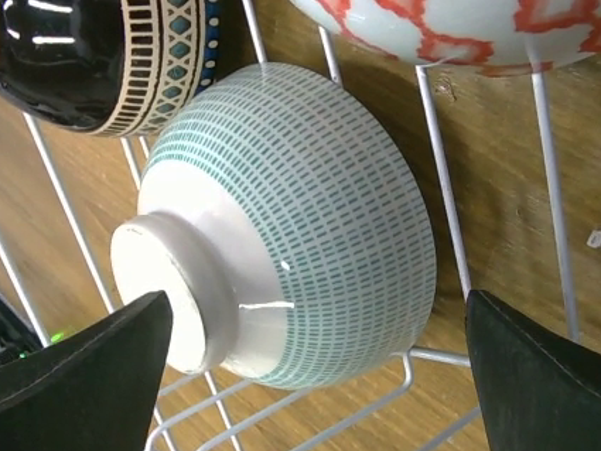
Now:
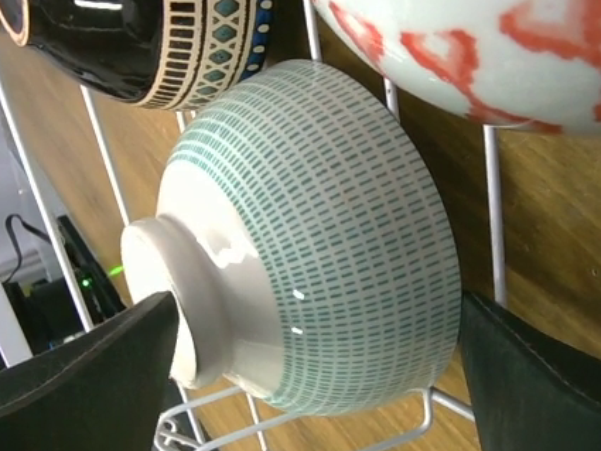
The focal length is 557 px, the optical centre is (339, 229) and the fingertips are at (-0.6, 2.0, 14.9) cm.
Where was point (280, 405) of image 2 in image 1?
[277, 381]
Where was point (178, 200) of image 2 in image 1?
[168, 195]
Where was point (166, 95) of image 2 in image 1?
[127, 116]
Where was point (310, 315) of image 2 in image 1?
[310, 282]
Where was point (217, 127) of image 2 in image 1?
[195, 125]
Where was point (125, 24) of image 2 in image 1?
[79, 57]
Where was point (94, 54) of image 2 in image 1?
[50, 86]
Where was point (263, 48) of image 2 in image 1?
[214, 63]
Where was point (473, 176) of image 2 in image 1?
[415, 133]
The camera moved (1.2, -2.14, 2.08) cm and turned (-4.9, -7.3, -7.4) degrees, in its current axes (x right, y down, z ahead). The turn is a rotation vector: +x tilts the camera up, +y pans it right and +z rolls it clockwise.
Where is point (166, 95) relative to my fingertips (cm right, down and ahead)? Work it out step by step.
In image 1: (127, 116)
Lens distortion: small
With the camera's turn undone = (127, 116) rotated by (4.9, 7.3, 7.4) degrees = (220, 49)
Disparity in x = 220 - 166 = 54 px
Pixels from centre = 220 - 339 = -119 px
Depth = (focal length · move right - pixels from centre · move ahead) / disparity = (557 · 1.2 - (-119) · 2.08) / 54 = (668.4 - (-247.52)) / 54 = 915.92 / 54 = 17.0 cm
Right of the camera = (x - centre x) · depth / focal length = (166 - 339) · 17.0 / 557 = -5.3 cm
Down from the camera = (y - centre y) · depth / focal length = (95 - 229) · 17.0 / 557 = -4.1 cm
From the fingertips = (right, down, depth) - fingertips = (-5.3, -4.1, 17.0) - (-0.6, 2.0, 14.9) = (-4.7, -6.1, 2.1) cm
Between the fingers? no
